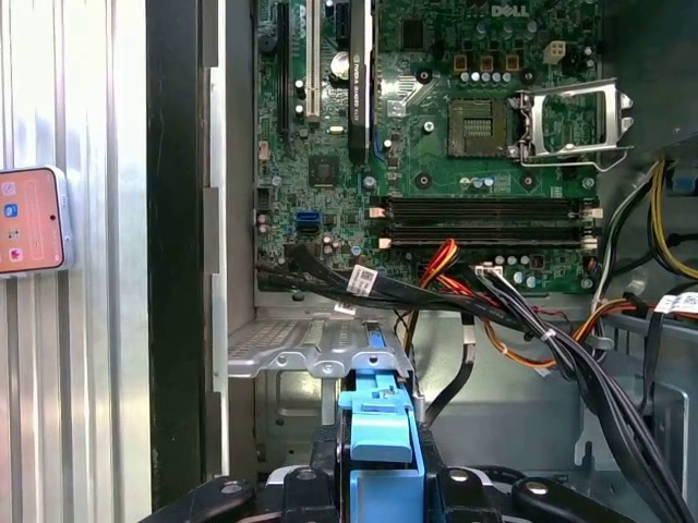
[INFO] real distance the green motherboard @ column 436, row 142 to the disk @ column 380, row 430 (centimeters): 23.5
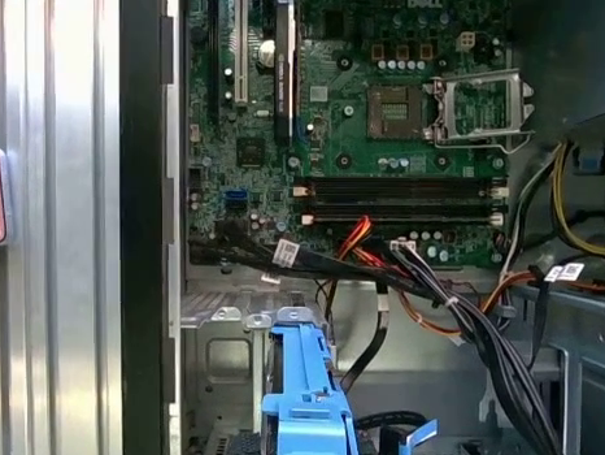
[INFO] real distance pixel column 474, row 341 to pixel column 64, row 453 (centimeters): 33.2
